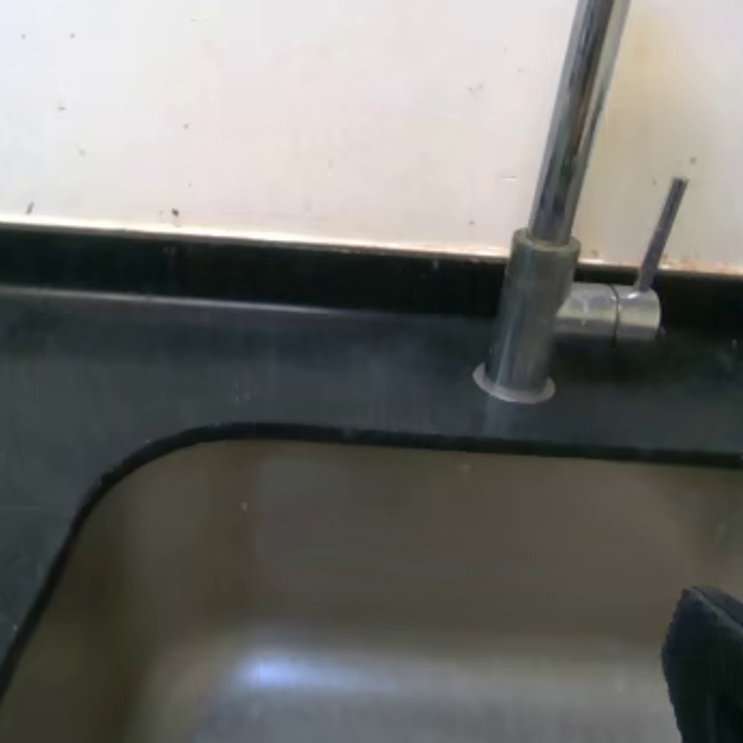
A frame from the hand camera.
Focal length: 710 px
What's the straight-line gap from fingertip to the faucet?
32.5 centimetres
